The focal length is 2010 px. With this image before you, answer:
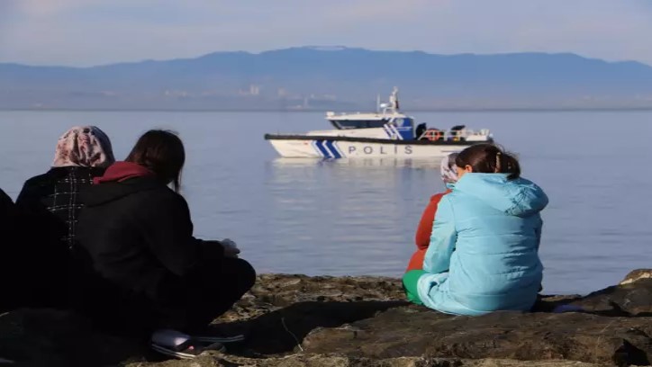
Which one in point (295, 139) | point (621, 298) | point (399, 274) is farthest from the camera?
point (295, 139)

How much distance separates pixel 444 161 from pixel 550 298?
2.23 m

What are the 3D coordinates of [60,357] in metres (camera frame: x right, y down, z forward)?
(-1.14, 0.75, 8.64)

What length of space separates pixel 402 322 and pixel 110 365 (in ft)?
5.98

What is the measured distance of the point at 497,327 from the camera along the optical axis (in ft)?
29.8

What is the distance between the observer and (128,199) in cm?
881

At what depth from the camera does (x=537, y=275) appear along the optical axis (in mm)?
9753

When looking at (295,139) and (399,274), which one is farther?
(295,139)

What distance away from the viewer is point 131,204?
879 centimetres

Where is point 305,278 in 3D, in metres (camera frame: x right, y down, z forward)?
(-0.15, 0.71, 15.04)

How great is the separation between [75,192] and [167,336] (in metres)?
0.85

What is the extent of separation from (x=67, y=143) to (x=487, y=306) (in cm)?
215

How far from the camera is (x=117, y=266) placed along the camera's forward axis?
897 cm

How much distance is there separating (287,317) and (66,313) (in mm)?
1694

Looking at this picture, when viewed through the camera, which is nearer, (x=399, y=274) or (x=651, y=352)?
(x=651, y=352)

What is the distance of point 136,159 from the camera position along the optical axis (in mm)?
8897

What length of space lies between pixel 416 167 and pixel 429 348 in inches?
2247

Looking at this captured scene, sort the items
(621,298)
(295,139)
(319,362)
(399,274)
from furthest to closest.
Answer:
(295,139), (399,274), (621,298), (319,362)

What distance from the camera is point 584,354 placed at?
838 centimetres

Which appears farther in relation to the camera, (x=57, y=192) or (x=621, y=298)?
(x=621, y=298)

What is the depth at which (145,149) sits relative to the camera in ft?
29.0

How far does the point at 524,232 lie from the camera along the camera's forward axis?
9532mm

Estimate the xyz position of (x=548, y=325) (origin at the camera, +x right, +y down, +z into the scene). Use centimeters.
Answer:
(102, 65, 918)
